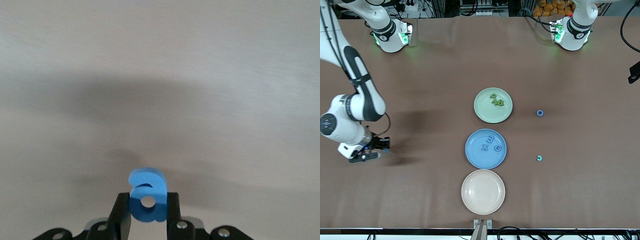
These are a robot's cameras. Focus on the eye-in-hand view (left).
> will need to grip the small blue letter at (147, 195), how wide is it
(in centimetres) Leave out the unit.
2.1
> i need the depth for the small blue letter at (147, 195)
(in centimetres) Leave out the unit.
13.9
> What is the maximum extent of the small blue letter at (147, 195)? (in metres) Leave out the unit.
0.032
